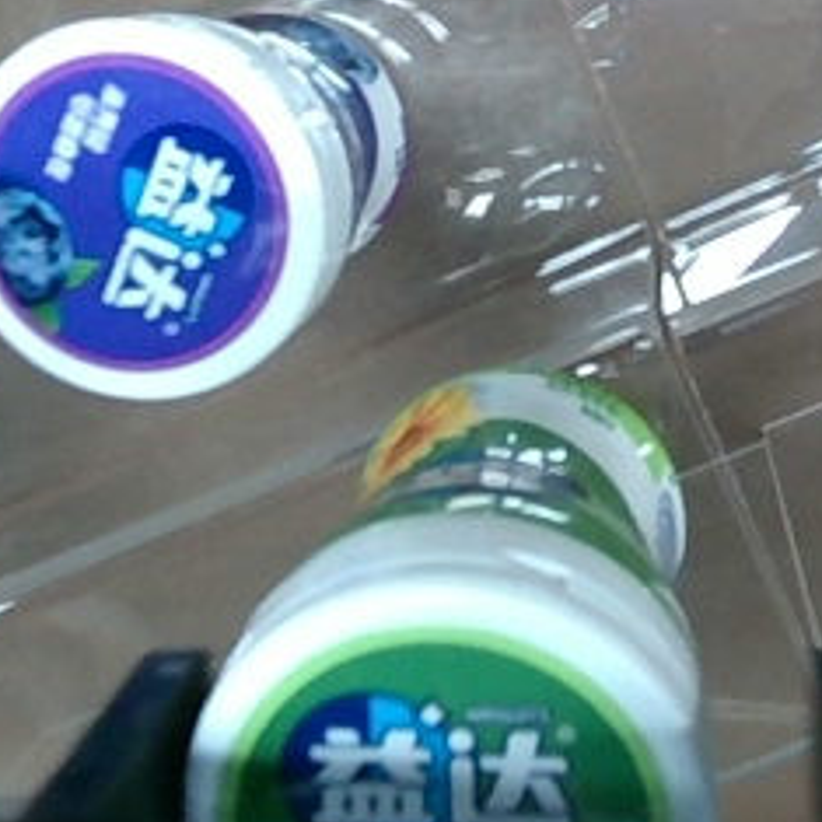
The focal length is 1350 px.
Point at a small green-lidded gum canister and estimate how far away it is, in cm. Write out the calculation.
Pixel: (463, 778)
Edge pixels: (192, 749), (700, 697)
Apparent size = √((700 − 192)² + (749 − 697)²) = 511 px
Real size ≈ 5.1 cm
Distance = focal length × real size / apparent size = 1350 × 5.1 / 511 = 13.5 cm
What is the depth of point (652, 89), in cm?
35.1
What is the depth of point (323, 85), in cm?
21.8
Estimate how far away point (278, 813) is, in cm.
13.3
